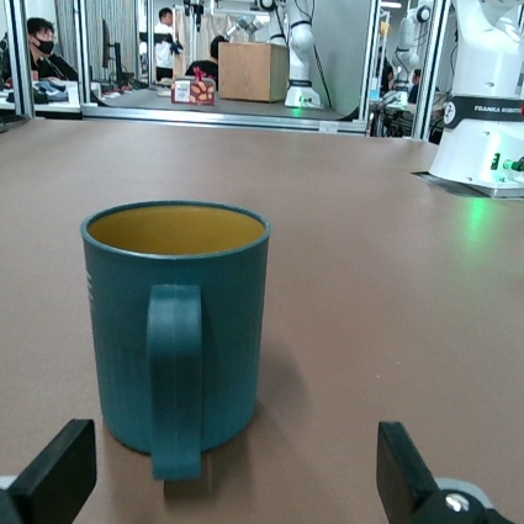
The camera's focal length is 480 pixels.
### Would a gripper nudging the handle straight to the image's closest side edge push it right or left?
left

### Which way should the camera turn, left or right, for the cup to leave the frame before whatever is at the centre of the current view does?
right

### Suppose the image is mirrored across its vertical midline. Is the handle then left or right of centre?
right

